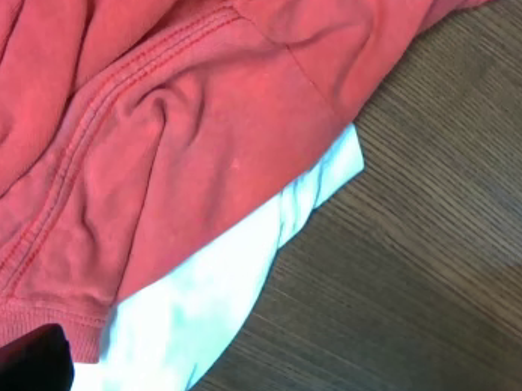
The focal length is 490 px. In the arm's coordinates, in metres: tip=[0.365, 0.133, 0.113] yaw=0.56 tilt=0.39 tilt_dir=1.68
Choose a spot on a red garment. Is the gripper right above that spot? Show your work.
Red garment: pixel (107, 62)
Spot straight below the gripper: (259, 227)
Error right in the picture: about -0.055 m
Error up in the picture: about 0.066 m
Picture right, in the arm's axes = (cos(yaw), sin(yaw)) = (cos(0.56), sin(0.56)) = (0.847, 0.531)
Picture up, in the arm's axes = (-sin(yaw), cos(yaw)) = (-0.531, 0.847)
Move = error right * picture right + error up * picture up = -0.055 * (0.847, 0.531) + 0.066 * (-0.531, 0.847) = (-0.082, 0.027) m
Target = tip + move = (0.365, 0.133) + (-0.082, 0.027) = (0.283, 0.160) m
Length of the move = sqrt((-0.082)^2 + 0.027^2) = 0.086 m
Lined up (within 0.02 m)? 0.086 >= 0.02, so no
